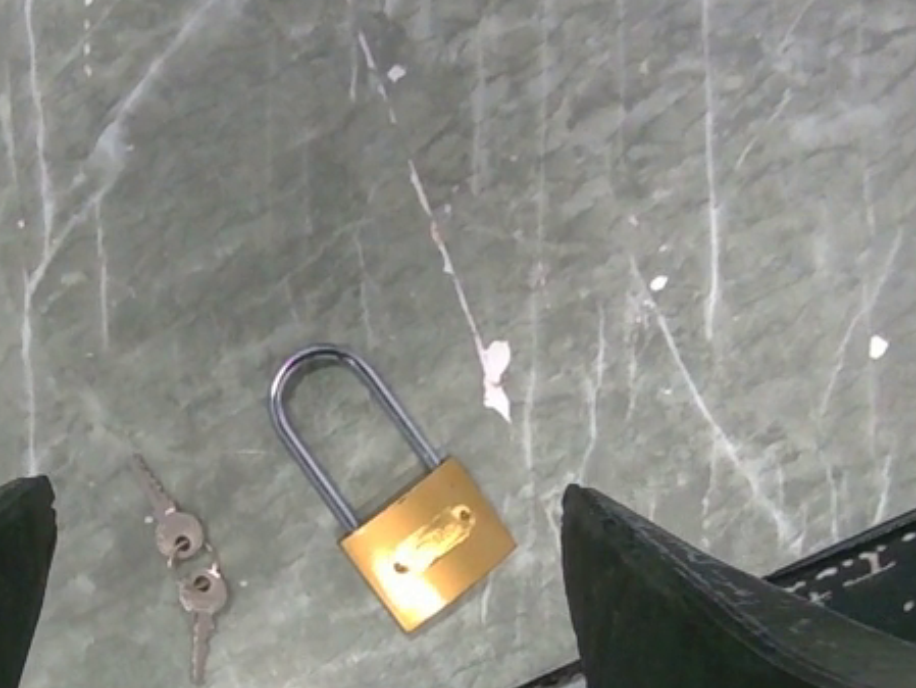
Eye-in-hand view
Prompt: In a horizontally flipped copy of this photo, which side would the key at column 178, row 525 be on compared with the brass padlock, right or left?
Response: Right

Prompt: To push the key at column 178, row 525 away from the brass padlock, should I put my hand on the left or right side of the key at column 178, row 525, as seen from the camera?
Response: Right

